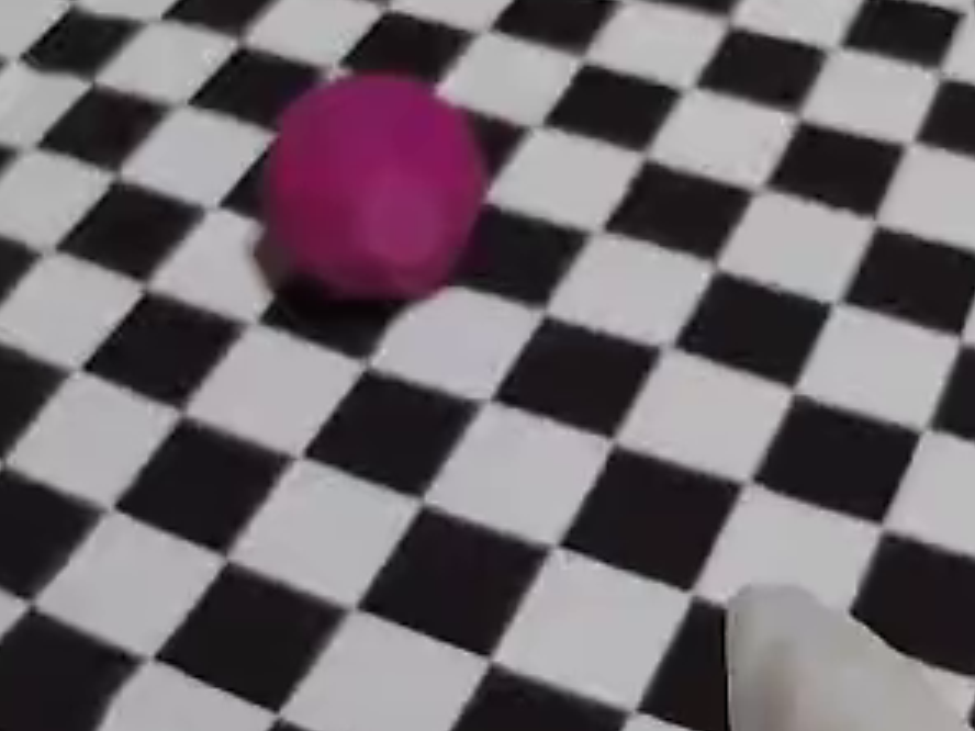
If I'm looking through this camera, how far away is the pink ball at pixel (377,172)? approximately 26.0 cm
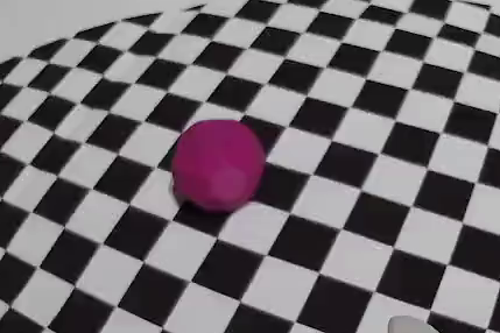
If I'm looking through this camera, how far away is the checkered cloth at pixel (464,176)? approximately 24.6 cm
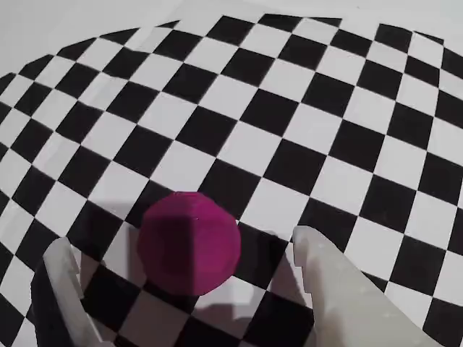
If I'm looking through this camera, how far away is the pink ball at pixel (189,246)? approximately 11.2 cm
